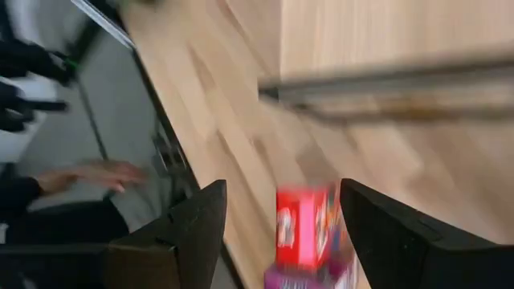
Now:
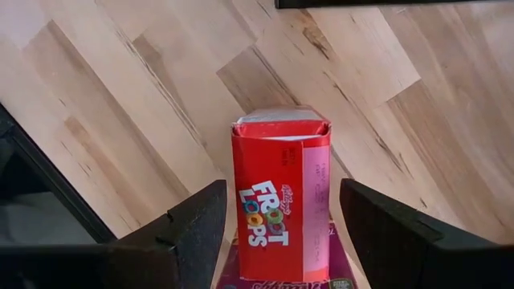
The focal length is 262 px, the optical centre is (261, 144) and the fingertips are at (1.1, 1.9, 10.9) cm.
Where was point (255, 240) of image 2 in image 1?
[285, 240]
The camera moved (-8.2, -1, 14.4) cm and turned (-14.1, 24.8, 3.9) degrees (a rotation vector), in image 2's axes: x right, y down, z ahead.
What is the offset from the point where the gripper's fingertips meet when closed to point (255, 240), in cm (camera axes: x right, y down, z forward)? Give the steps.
In image 1: (285, 240)
Lens distortion: small
Corrected for the turn = (285, 240) rotated by (14.1, -24.8, -3.9) degrees = (174, 176)
Shift in x = 174 − 255 = -81 px
Pixels from centre = 174 − 261 = -87 px
Depth = (focal length × move right − pixels from centre × move ahead) / shift = (262 × (-8.2) − (-87) × 14.4) / (-81) = (-2148.4 − (-1252.8)) / (-81) = -895.6 / (-81) = 11.1 cm
Right of the camera = (x − centre x) × depth / focal length = (255 − 261) × 11.1 / 262 = -0.3 cm
Down from the camera = (y − centre y) × depth / focal length = (240 − 144) × 11.1 / 262 = 4.1 cm
Offset = (right, down, depth) − fingertips = (-0.3, 4.1, 11.1) − (1.1, 1.9, 10.9) = (-1.4, 2.2, 0.2) cm
Would the fingertips close on that exact spot? no
